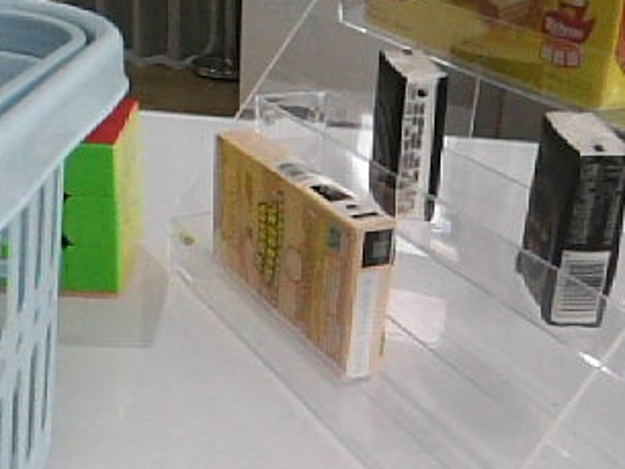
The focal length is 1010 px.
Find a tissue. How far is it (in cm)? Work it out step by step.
Position in the image: (572, 220)
Opposite edges: (555, 323), (593, 116)
Apparent size = sqrt((593 - 555)^2 + (323 - 116)^2) = 210 px
True size: about 8.3 cm
Depth = focal length * true size / apparent size = 1010 * 8.3 / 210 = 39.9 cm
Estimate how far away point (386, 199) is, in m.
0.504
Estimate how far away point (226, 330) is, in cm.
54.3
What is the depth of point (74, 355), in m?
0.511
